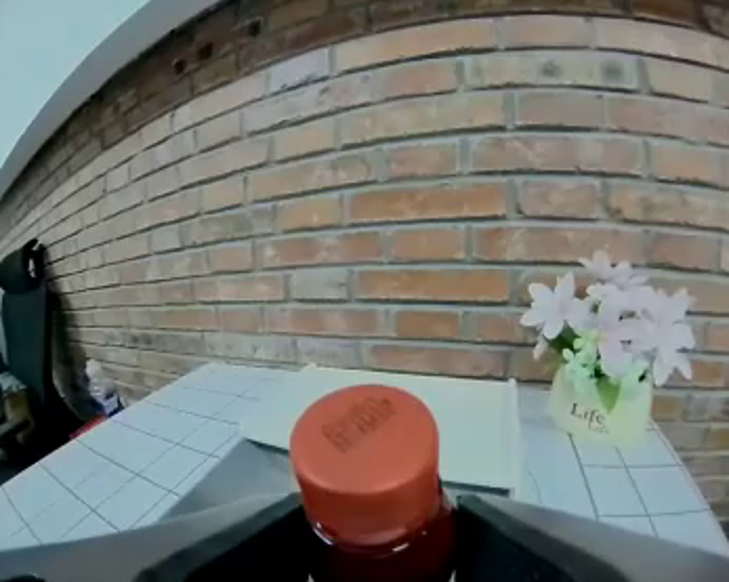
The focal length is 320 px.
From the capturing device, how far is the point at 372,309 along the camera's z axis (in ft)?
1.657

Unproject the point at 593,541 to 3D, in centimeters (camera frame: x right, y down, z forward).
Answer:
(5.4, 5.7, 5.0)

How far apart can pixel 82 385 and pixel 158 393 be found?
0.712 metres

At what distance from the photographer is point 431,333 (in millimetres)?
476

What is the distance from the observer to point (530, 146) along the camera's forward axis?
383 mm

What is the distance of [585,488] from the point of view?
224 millimetres

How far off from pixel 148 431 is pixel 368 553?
1.588 ft

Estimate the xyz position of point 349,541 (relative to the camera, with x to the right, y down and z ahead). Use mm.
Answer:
(-4, 63, 65)

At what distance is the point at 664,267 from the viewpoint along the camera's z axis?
33.6 cm

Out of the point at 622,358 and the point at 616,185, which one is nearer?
the point at 622,358

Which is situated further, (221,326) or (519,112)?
(221,326)

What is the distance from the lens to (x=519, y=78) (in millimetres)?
370

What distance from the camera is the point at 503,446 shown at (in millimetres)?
212

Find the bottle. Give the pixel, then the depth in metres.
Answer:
[368,499], 0.057 metres

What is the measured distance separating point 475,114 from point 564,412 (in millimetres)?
400

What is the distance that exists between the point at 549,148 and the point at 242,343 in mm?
624

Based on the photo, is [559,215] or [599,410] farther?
[559,215]

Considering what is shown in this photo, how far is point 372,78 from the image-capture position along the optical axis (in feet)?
1.444
